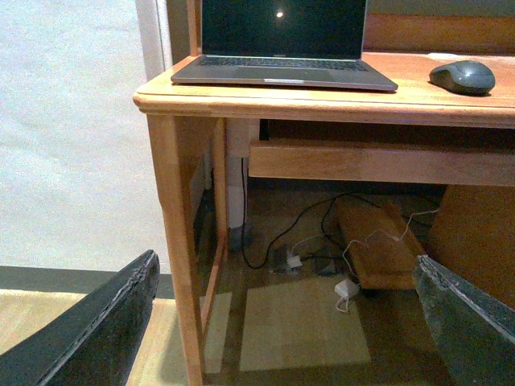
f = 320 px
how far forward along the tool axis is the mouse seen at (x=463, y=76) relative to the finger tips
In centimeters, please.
35.2 centimeters
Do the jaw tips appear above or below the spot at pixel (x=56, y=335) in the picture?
above
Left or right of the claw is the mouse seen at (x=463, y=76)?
right
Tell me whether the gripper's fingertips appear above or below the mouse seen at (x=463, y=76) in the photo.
below
